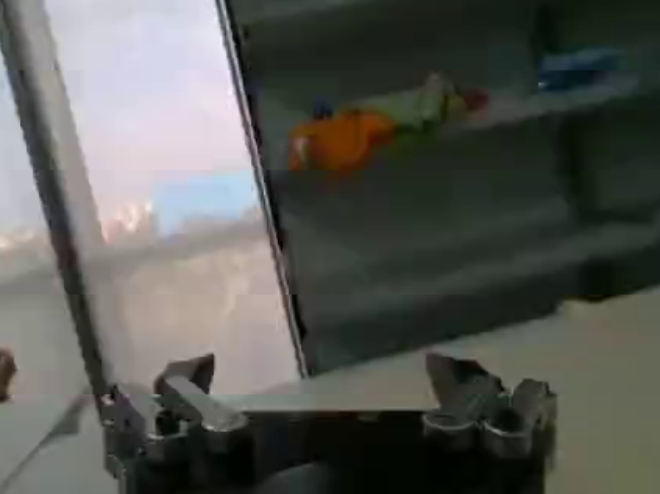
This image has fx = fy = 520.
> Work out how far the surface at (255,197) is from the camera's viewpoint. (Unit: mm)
1635
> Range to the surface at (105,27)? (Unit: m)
1.56
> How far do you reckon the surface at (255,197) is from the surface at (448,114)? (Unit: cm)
72
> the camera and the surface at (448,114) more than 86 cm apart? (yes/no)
Yes
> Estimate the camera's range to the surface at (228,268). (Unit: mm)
1665
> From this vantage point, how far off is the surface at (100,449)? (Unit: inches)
21
